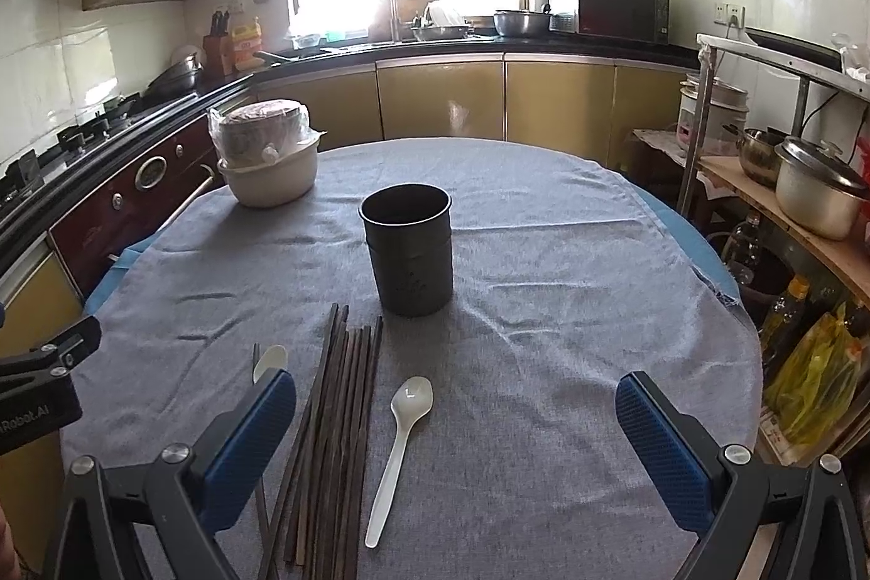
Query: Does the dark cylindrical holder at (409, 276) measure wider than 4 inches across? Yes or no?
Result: No.
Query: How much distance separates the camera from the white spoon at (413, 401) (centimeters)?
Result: 28.3
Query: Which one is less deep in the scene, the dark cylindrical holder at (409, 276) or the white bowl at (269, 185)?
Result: dark cylindrical holder
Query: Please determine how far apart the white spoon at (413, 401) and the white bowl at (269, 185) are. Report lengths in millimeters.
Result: 427
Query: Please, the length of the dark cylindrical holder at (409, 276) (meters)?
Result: 0.126
